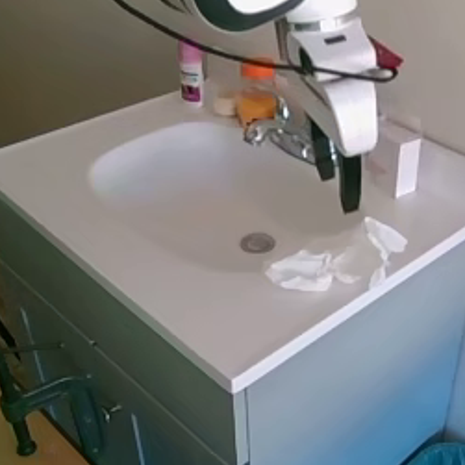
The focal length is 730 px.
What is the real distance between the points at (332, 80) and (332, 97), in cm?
1.9
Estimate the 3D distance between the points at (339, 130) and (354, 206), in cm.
13.1
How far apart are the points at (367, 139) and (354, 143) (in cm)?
1.4
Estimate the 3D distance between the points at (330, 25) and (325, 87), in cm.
6.6
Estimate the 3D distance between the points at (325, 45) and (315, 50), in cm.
1.2
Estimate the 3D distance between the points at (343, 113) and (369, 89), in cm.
3.5
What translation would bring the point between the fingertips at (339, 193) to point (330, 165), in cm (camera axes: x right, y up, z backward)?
-1.1, 3.6, -2.4
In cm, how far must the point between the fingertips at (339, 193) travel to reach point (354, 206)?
4.8
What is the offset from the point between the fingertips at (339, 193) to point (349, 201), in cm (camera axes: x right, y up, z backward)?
1.0, -1.2, 5.0
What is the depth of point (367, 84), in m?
0.707
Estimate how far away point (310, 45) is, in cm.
70.7
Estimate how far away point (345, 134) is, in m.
0.715
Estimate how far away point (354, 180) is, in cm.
79.7
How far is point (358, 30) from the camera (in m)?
0.724
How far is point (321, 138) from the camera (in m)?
0.865
